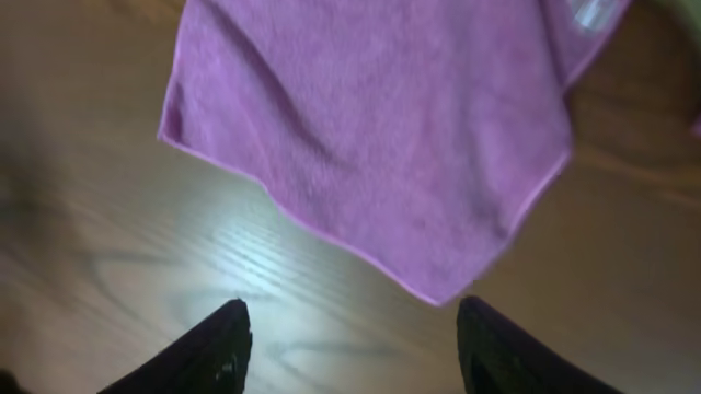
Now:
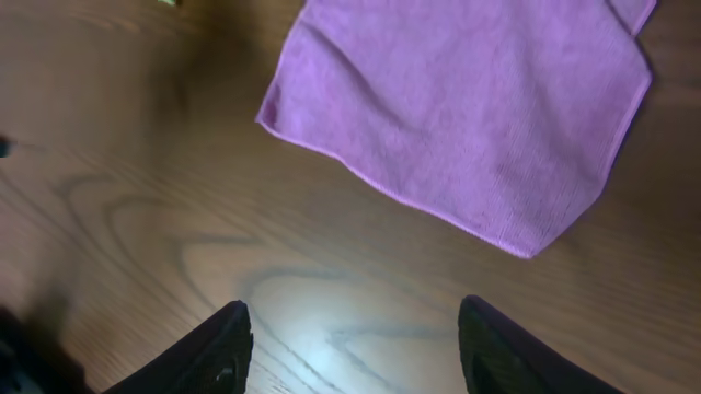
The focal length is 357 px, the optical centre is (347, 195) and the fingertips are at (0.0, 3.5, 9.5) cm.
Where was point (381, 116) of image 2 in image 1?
[306, 149]
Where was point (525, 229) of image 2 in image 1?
[440, 285]
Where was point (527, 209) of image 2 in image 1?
[445, 267]
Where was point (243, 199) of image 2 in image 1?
[157, 216]
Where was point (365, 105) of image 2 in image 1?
[287, 136]
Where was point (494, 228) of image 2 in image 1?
[414, 279]
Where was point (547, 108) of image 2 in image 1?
[475, 162]
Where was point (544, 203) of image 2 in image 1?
[461, 261]
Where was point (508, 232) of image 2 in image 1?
[426, 286]
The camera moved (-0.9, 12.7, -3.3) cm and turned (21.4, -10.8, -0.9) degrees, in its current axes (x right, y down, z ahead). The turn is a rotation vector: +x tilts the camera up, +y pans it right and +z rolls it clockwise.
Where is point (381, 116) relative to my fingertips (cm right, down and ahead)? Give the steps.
In image 1: (306, 149)
Lens distortion: small
Corrected for the turn = (306, 149) rotated by (-21.4, 10.8, 0.9) degrees = (374, 285)
Shift in y = 285 - 116 = 169 px
Pixels from centre = 285 - 195 = 90 px
Depth = (focal length * move down - pixels from centre * move ahead) / shift = (357 * 12.7 - 90 * (-3.3)) / 169 = (4533.9 - (-297)) / 169 = 4830.9 / 169 = 28.6 cm
Right of the camera = (x - centre x) * depth / focal length = (381 - 347) * 28.6 / 357 = 2.7 cm
Down from the camera = (y - centre y) * depth / focal length = (116 - 195) * 28.6 / 357 = -6.3 cm
From the fingertips = (right, down, depth) - fingertips = (2.7, -6.3, 28.6) - (0.0, 3.5, 9.5) = (2.7, -9.8, 19.1) cm
If I closed now, would that point be between the fingertips? no
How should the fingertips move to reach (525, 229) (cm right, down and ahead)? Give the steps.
In image 1: (440, 285)
Lens distortion: small
Corrected for the turn = (440, 285) rotated by (-21.4, 10.8, 0.9) degrees = (542, 469)
Shift in y = 469 - 229 = 240 px
Pixels from centre = 469 - 195 = 274 px
Depth = (focal length * move down - pixels from centre * move ahead) / shift = (357 * 12.7 - 274 * (-3.3)) / 240 = (4533.9 - (-904.2)) / 240 = 5438.1 / 240 = 22.7 cm
Right of the camera = (x - centre x) * depth / focal length = (525 - 347) * 22.7 / 357 = 11.3 cm
Down from the camera = (y - centre y) * depth / focal length = (229 - 195) * 22.7 / 357 = 2.2 cm
From the fingertips = (right, down, depth) - fingertips = (11.3, 2.2, 22.7) - (0.0, 3.5, 9.5) = (11.3, -1.3, 13.2) cm
If I closed now, would that point be between the fingertips? no
